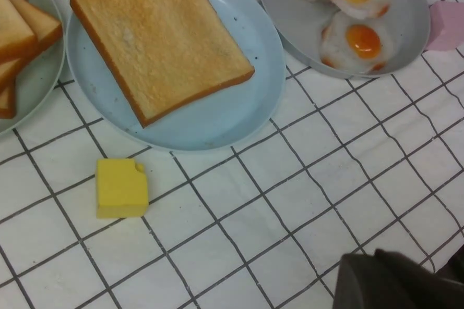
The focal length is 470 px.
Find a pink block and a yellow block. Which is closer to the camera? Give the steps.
Pink block: pixel (448, 24), depth ≈ 46.3 cm
Yellow block: pixel (121, 187), depth ≈ 32.5 cm
Depths: 32.5 < 46.3
Closer to the camera: yellow block
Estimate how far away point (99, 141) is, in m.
0.369
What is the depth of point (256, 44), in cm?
43.6
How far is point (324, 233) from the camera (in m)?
0.389
